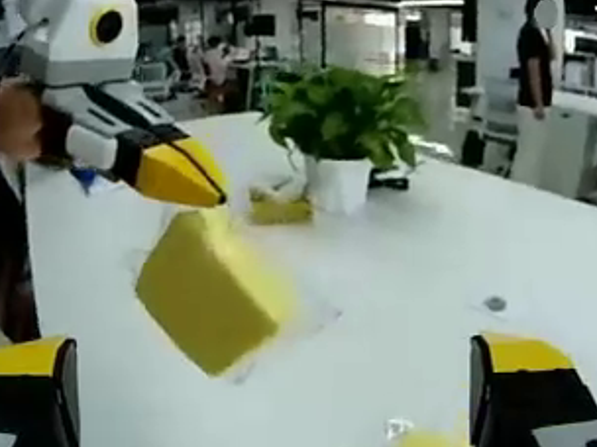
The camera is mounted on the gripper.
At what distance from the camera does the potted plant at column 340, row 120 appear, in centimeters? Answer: About 79.8 cm
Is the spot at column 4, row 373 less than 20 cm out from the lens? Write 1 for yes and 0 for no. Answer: 1
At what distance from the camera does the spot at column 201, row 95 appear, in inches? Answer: About 223.5 in
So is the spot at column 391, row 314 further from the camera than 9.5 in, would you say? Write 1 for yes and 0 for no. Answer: 1
